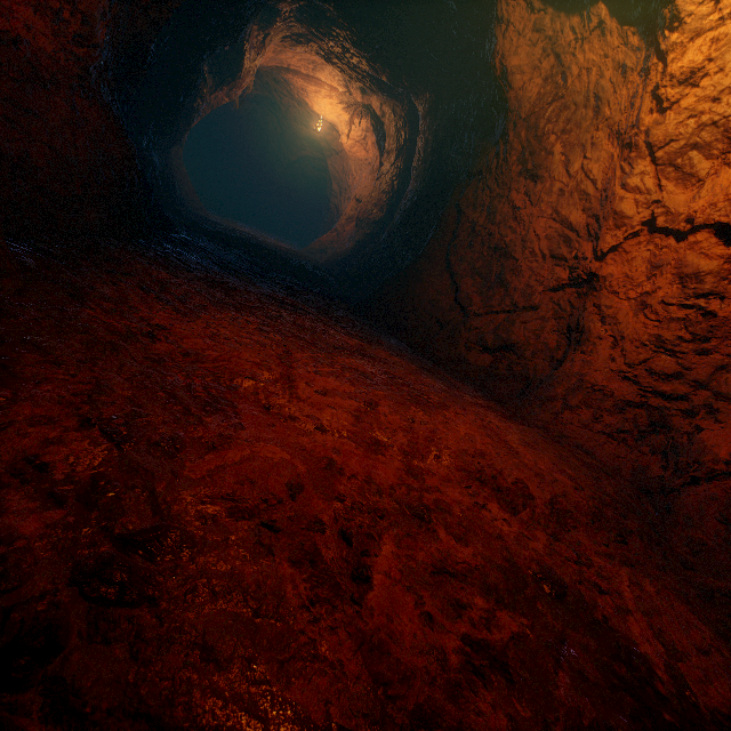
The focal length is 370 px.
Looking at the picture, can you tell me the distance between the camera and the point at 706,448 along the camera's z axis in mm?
2828

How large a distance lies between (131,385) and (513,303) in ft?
15.2

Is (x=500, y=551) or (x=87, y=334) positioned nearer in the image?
(x=500, y=551)

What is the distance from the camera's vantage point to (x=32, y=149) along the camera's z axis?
273cm

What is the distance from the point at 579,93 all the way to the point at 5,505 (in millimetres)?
6032

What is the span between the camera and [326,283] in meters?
7.88

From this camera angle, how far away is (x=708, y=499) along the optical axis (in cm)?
257

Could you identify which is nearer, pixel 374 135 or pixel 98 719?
pixel 98 719

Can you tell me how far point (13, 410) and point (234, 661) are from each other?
3.72 feet

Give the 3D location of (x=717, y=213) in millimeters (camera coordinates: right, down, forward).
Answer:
(2883, -1247, 2990)

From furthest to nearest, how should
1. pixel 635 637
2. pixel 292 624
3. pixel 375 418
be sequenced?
pixel 375 418 → pixel 635 637 → pixel 292 624

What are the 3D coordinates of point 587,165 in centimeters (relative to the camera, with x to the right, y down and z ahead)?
(260, -235, 429)

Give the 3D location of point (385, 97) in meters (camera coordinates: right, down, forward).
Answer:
(0.50, -6.65, 9.08)

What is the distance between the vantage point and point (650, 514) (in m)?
2.76

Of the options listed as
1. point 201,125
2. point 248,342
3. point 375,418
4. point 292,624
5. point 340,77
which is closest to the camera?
point 292,624

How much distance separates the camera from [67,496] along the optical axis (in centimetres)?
107

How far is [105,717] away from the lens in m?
0.71

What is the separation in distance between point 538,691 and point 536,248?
16.0 ft

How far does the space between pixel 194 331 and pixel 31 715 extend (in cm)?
216

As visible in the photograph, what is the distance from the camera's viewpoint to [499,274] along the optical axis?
17.7ft

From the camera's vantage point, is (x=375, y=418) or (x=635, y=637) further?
(x=375, y=418)

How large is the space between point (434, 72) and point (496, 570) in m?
8.84

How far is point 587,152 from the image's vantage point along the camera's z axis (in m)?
4.28
